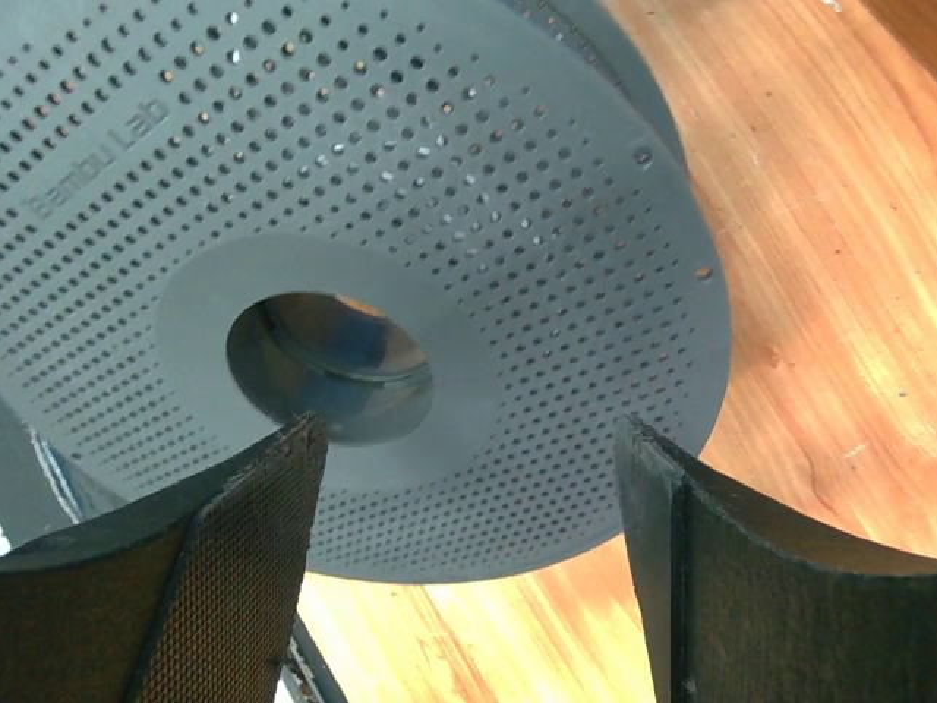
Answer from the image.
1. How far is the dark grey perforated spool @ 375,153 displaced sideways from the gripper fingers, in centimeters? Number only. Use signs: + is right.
-1.7
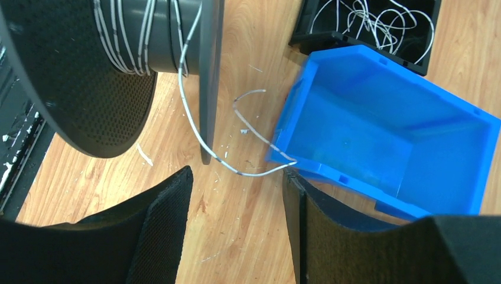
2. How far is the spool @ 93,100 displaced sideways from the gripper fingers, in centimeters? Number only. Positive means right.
-7.7
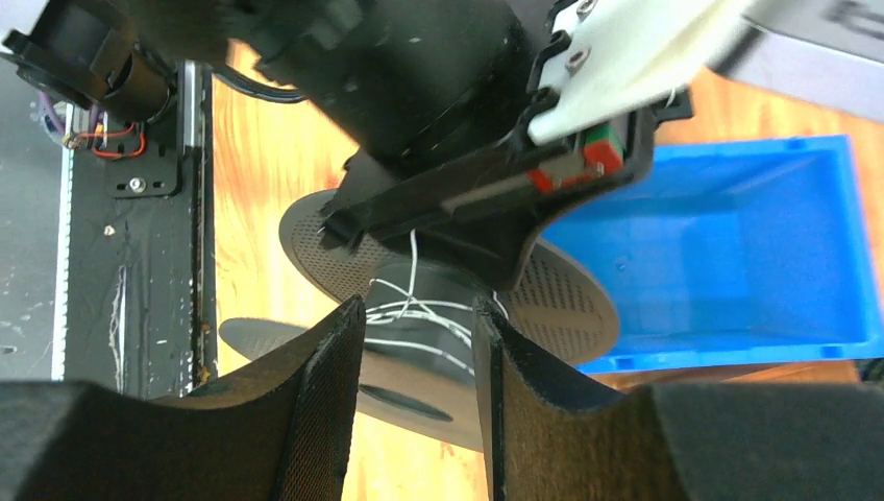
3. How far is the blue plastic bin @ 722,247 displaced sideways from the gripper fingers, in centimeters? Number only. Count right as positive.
26.8
